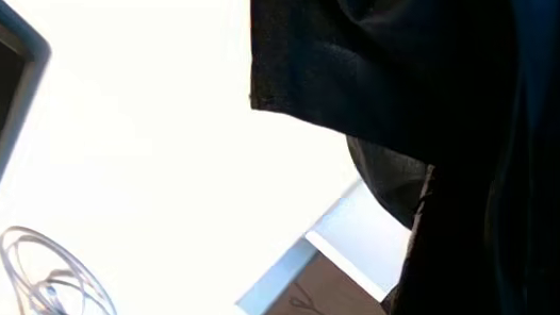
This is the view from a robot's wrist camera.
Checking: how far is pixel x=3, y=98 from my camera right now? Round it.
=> approx. 17 inches
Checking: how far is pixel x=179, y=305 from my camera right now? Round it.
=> approx. 20 inches
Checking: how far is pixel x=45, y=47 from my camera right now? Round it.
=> approx. 16 inches
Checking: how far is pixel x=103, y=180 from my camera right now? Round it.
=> approx. 18 inches
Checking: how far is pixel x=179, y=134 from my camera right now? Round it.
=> approx. 16 inches
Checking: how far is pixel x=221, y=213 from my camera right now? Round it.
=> approx. 16 inches
